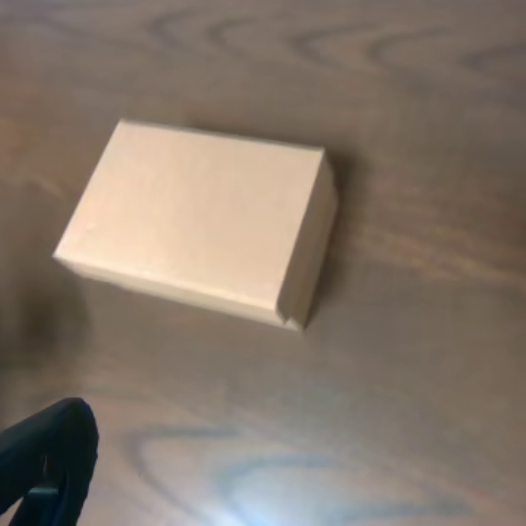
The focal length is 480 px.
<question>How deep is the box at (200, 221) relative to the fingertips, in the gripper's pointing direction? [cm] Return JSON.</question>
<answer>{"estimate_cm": 28.1}</answer>
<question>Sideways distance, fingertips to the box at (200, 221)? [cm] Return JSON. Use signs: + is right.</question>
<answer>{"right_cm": -9.2}</answer>
